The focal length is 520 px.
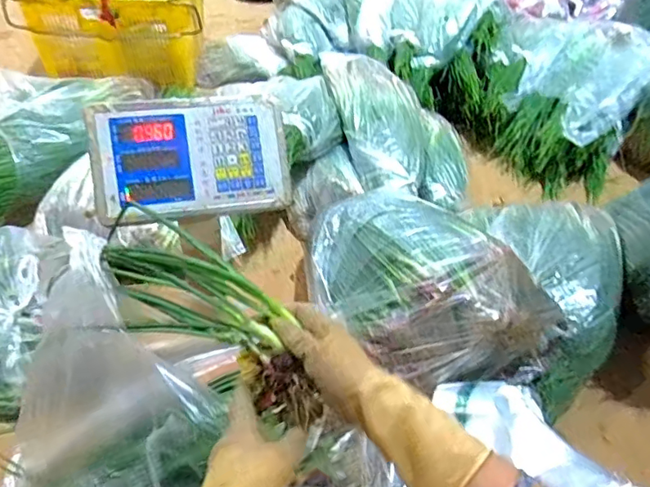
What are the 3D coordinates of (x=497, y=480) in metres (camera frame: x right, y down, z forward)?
(0.119, 0.164, 0.361)

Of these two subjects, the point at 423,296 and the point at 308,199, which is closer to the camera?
the point at 423,296

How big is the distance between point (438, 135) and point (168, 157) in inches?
35.15

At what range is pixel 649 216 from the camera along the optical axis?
985mm

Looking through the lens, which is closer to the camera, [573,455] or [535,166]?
[573,455]

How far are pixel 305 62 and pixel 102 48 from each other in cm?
55.0

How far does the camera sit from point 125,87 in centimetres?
136.1

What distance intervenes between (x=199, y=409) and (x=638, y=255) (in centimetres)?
91.3

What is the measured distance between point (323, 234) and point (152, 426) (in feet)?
1.79

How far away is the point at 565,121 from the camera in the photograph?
1.38 m

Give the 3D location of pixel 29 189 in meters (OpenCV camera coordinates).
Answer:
(-0.638, -0.117, 1.129)

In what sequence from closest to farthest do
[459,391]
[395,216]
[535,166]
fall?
[459,391] < [395,216] < [535,166]

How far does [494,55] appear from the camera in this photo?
60.56 inches

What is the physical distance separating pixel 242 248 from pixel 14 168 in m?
0.51

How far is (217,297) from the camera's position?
0.46 meters

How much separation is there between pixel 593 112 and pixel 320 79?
2.476 ft

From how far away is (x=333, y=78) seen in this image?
1341mm

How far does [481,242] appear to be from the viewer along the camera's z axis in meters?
0.86

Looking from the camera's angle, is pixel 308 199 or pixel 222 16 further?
pixel 222 16

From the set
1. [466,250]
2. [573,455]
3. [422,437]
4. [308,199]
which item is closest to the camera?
[422,437]

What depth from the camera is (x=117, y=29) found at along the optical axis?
1376 mm

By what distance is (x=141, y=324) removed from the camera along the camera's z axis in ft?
1.56

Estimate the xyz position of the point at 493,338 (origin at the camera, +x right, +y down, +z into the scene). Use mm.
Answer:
(250, 142, 777)
